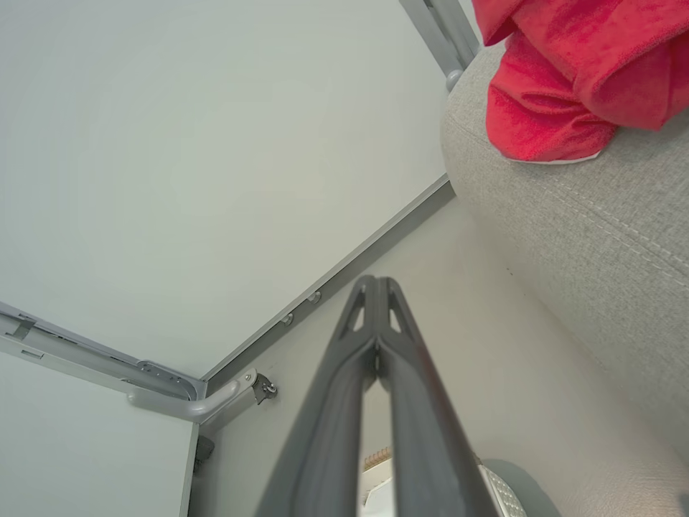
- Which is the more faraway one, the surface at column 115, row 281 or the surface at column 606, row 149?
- Comparing the surface at column 115, row 281 with the surface at column 606, row 149, the object at greater depth is the surface at column 115, row 281.
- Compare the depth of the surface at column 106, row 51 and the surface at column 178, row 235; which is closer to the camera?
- Looking at the surface at column 106, row 51 and the surface at column 178, row 235, what sits nearer the lens is the surface at column 106, row 51.
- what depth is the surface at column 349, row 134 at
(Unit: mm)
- The distance from the camera to the surface at column 349, row 134 is 719 millimeters.
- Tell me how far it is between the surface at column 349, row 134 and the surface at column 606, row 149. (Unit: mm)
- The direct distance between the surface at column 349, row 134 and the surface at column 606, row 149 works out to 563 millimeters.
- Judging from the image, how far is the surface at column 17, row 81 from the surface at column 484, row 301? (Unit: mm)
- The straight-line distance between the surface at column 17, row 81 and the surface at column 484, row 301 is 864 millimeters.
